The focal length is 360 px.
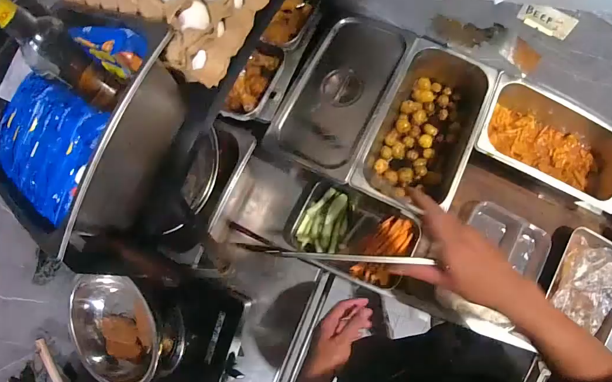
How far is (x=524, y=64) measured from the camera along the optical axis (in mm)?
545

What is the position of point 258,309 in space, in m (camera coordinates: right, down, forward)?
(-0.107, 0.247, 0.727)

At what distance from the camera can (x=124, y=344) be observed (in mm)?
594

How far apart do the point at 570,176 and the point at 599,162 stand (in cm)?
8.7

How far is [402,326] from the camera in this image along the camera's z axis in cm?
138.2

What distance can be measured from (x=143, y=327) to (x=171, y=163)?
0.363m

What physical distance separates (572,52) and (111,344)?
3.227ft

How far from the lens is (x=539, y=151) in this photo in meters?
0.625

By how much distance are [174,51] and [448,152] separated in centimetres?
53.2

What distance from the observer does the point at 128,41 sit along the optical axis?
32.7 centimetres

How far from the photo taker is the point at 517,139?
2.120ft

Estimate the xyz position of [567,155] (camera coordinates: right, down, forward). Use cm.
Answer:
(55.0, -7.3, 61.4)

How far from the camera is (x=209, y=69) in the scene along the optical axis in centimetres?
43.0

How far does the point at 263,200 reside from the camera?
30.79 inches

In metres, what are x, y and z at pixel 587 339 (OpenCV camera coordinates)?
(0.310, 0.180, 0.290)

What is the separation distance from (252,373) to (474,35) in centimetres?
79.9

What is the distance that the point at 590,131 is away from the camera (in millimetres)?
562

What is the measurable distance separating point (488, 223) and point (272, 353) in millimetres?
519
